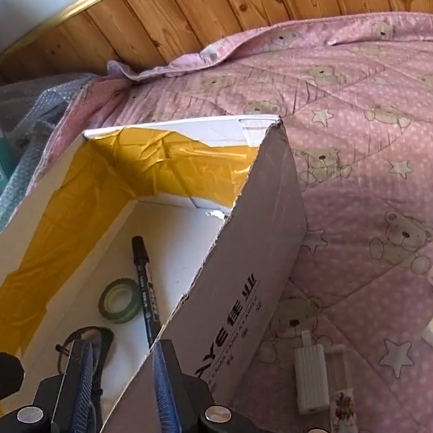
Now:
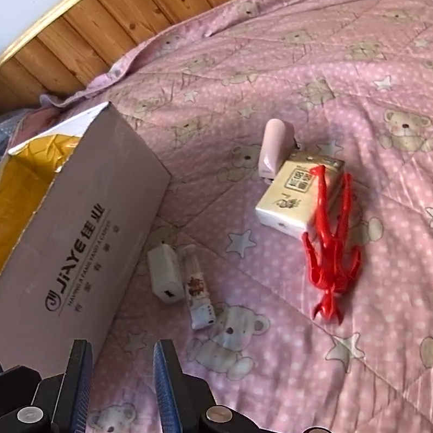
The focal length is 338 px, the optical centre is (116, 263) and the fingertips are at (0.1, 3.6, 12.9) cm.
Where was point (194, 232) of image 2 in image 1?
[341, 322]
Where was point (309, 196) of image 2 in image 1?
out of view
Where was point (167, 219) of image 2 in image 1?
[303, 289]
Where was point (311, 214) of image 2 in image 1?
out of view
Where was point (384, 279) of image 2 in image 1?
out of view
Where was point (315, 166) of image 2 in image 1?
out of view
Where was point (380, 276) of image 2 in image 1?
out of view
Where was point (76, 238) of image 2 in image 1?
[222, 326]
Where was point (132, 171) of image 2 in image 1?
[288, 224]
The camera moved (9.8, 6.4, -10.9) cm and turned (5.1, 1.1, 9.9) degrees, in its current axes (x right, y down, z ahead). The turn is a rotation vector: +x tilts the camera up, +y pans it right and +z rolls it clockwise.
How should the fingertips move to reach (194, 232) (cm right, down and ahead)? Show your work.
Match in image 1: (341, 322)
Lens distortion: too large to triangulate
Estimated depth ≈ 32.1 cm
Right of the camera ≈ 7.6 cm
Down from the camera ≈ -3.0 cm
From the fingertips = (right, down, depth) − fingertips = (7.6, -3.0, 32.1) − (0.1, 3.6, 12.9) = (7.5, -6.6, 19.2) cm
Between the fingers? no
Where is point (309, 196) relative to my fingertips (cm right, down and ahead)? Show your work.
Match in image 1: out of view, so can't triangulate
Estimated depth ≈ 22.4 cm
Right of the camera ≈ 14.7 cm
Down from the camera ≈ -5.1 cm
From the fingertips = (right, down, depth) − fingertips = (14.7, -5.1, 22.4) − (0.1, 3.6, 12.9) = (14.6, -8.7, 9.5) cm
Between the fingers? no
